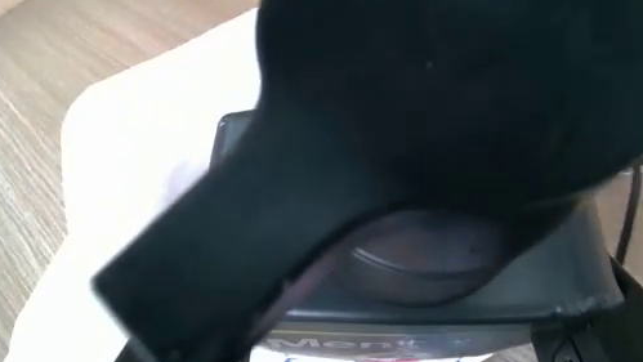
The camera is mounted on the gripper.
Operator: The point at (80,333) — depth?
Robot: 20.7 centimetres.
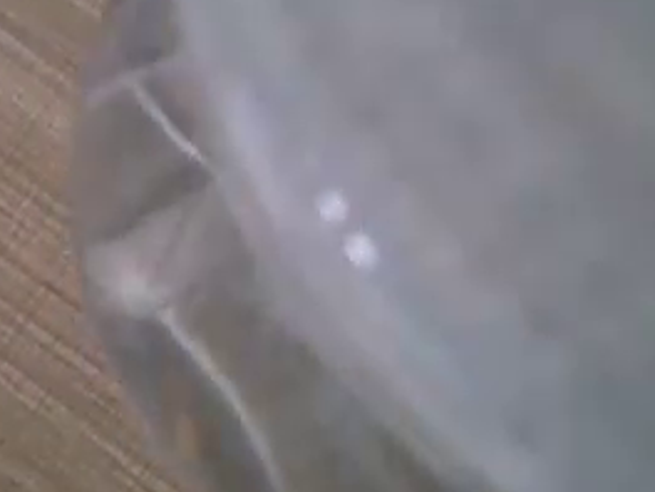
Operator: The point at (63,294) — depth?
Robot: 19.7 centimetres.
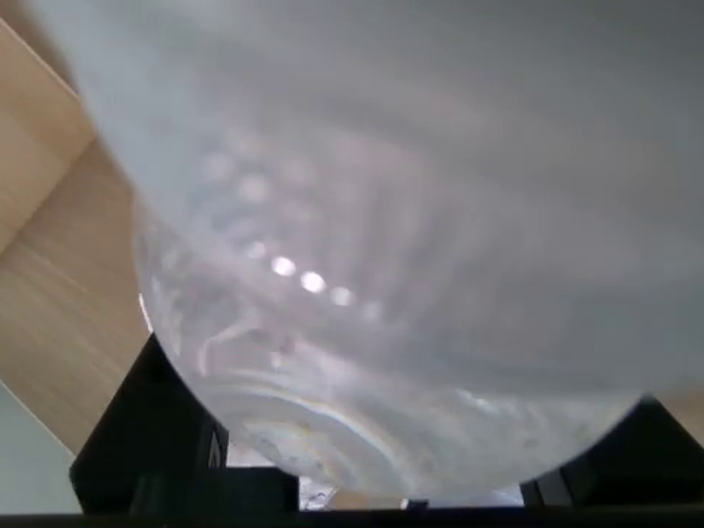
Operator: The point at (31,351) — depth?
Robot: 49.2 centimetres.
